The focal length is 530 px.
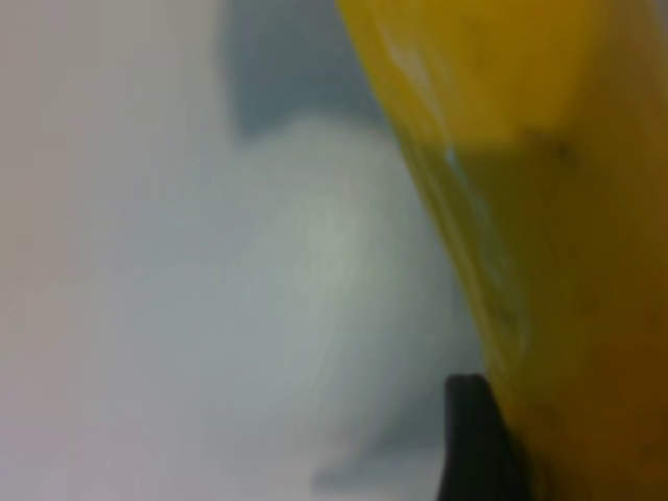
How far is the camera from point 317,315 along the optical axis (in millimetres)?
161

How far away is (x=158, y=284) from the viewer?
6.41 inches

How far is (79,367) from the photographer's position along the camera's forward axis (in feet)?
0.574

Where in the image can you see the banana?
[542, 209]

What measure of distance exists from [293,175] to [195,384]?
0.077m

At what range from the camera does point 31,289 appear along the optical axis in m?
0.167

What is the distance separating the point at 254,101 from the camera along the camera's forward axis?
0.469 feet

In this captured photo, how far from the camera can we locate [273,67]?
140 mm

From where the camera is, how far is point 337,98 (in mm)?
141

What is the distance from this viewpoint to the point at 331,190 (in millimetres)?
149

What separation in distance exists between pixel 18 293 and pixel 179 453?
7.3cm

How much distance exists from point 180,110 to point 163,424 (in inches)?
4.08

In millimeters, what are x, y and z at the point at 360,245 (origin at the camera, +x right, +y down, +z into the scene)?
(7, 2, 153)

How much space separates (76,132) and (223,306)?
6.4 centimetres

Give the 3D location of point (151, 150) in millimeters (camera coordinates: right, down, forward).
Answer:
(-51, -24, 149)
